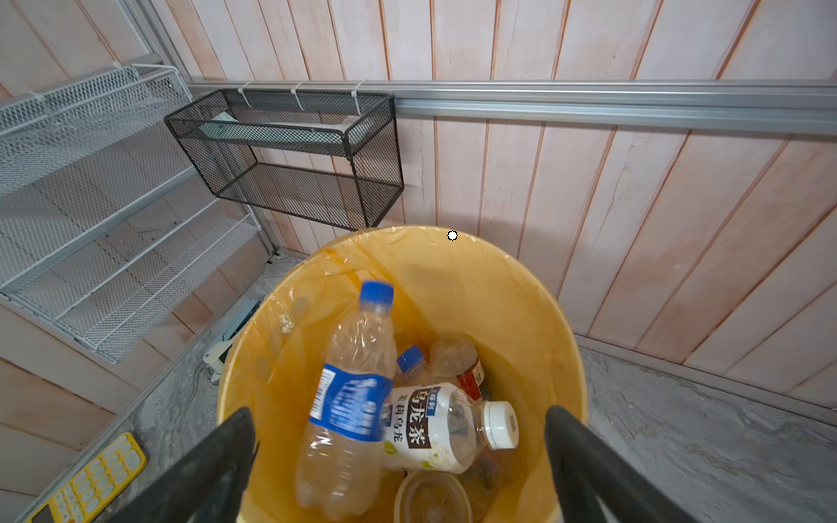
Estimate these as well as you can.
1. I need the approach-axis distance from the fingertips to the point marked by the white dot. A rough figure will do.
8 inches.
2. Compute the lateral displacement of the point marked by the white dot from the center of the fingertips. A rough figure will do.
Right: 2 inches.
